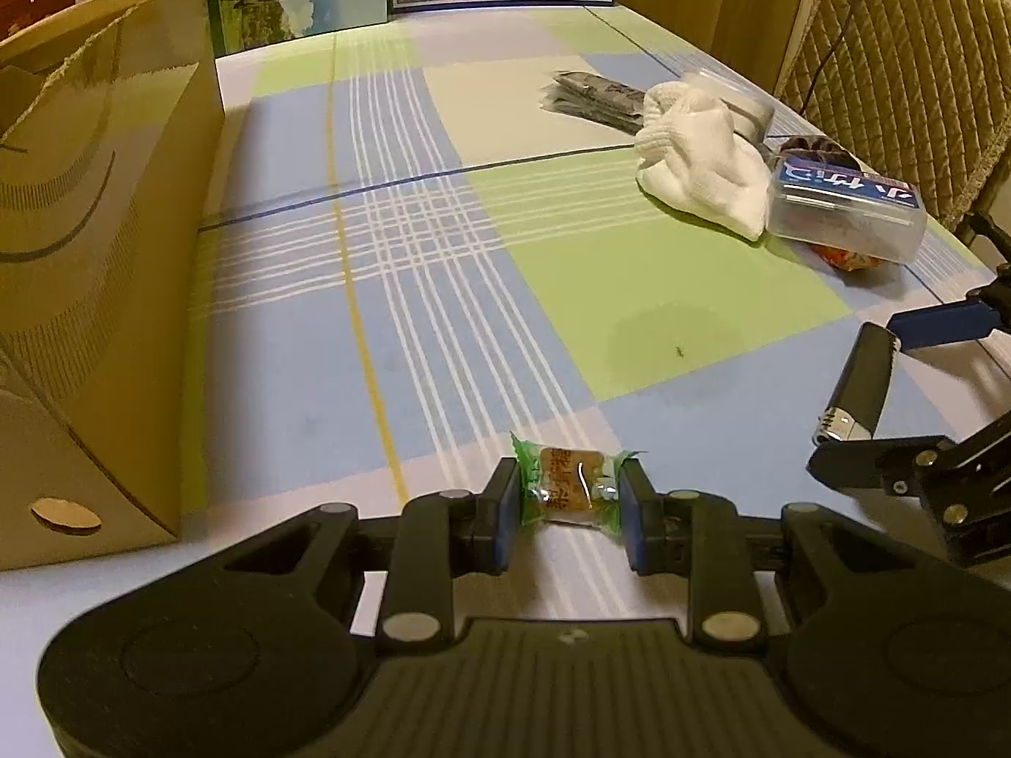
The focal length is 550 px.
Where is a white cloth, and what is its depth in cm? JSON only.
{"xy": [702, 168], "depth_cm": 26.9}
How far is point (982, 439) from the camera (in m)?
0.127
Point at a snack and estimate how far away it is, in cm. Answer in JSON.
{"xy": [571, 486], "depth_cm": 15.2}
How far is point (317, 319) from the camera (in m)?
0.215
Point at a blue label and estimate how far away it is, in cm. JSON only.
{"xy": [795, 172], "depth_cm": 26.1}
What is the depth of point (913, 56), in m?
0.629
